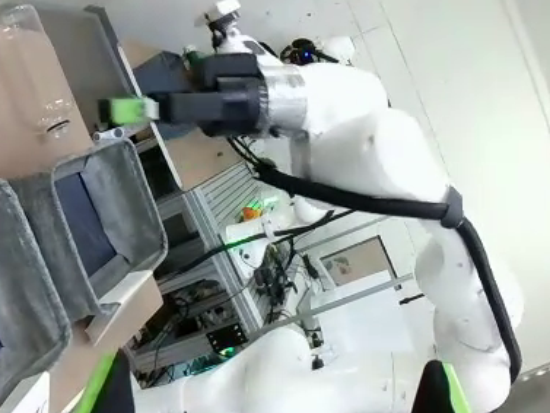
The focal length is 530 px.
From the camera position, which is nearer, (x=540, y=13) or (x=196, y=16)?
(x=540, y=13)

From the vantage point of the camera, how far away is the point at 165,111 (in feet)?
1.61

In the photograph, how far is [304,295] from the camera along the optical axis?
2324mm

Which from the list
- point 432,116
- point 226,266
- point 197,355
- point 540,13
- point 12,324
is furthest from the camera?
point 432,116

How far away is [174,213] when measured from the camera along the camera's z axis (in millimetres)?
2092

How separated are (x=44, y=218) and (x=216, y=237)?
133.6cm

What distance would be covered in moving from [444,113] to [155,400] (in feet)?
8.18

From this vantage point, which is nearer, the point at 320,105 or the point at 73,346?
the point at 320,105

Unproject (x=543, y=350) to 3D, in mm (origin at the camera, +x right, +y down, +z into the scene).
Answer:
(1775, 914, 3079)

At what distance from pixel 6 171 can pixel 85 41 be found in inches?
100.53

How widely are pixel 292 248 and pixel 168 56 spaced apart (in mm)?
1133

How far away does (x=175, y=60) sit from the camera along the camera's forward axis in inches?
74.64

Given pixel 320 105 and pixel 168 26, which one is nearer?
pixel 320 105

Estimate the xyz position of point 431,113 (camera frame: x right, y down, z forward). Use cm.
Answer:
(89.5, -53.9, 291.8)

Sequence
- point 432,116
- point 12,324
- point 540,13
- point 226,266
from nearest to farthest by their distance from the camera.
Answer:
point 12,324 → point 226,266 → point 540,13 → point 432,116

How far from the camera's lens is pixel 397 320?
1.89 metres

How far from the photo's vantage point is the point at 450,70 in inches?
111.96

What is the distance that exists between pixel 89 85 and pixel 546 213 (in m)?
2.76

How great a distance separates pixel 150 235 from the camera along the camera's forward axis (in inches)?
36.60

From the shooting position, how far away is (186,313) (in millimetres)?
2301

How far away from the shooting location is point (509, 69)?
2.75 m

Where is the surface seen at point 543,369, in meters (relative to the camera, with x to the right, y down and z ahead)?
(1.812, 1.056, 3.110)

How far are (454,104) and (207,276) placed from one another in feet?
5.78
